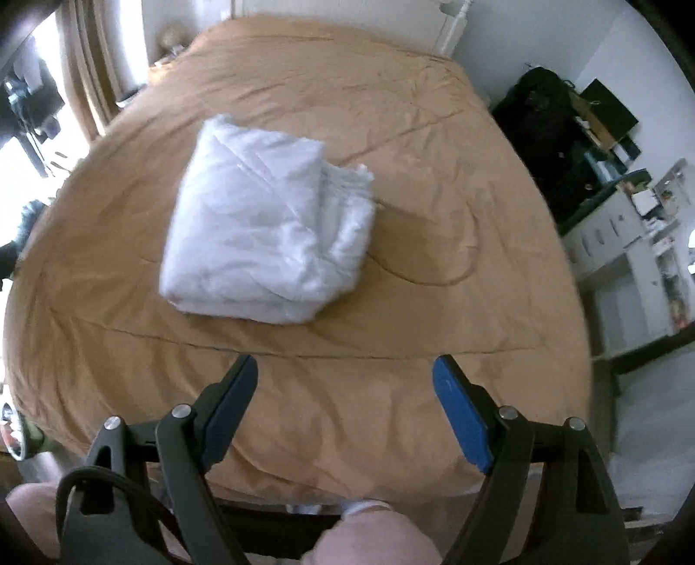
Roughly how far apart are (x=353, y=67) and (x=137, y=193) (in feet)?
2.75

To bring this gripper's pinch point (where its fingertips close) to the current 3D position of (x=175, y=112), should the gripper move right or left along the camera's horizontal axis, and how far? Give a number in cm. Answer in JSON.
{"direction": "left", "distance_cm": 43.2}

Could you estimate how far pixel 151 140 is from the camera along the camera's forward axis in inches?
17.10

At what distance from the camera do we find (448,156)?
0.56 meters

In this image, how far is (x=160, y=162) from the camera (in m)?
0.41

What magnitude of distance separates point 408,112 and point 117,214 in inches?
29.57

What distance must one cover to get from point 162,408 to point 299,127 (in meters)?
0.57

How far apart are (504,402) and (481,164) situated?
572 mm

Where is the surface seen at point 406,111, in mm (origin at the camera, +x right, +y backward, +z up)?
(192, -624, 497)

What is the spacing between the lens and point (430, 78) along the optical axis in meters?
0.81

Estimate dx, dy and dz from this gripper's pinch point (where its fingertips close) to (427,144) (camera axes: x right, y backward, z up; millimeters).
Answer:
(214, -430, 382)

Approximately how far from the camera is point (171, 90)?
21.67 inches

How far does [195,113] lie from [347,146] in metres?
0.41

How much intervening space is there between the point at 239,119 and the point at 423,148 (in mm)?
433

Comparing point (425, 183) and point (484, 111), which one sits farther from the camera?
point (484, 111)

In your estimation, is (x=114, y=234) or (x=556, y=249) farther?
(x=556, y=249)

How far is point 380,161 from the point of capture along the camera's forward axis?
494 millimetres

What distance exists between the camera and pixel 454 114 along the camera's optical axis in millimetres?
695

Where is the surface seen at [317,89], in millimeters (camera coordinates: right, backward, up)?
(-61, -605, 558)

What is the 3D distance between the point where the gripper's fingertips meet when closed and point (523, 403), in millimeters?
411

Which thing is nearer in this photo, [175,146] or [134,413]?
[134,413]

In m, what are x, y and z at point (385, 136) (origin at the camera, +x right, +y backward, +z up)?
(0.107, -0.539, 0.345)

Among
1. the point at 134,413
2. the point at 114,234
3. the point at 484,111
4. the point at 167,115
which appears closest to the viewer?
the point at 134,413

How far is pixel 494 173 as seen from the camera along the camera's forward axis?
0.58 meters

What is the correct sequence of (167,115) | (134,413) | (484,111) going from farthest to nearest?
(484,111), (167,115), (134,413)

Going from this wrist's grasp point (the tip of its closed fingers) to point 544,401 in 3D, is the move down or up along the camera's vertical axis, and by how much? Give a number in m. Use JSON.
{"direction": "down", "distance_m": 0.176}

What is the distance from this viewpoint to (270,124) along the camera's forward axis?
49.8 centimetres
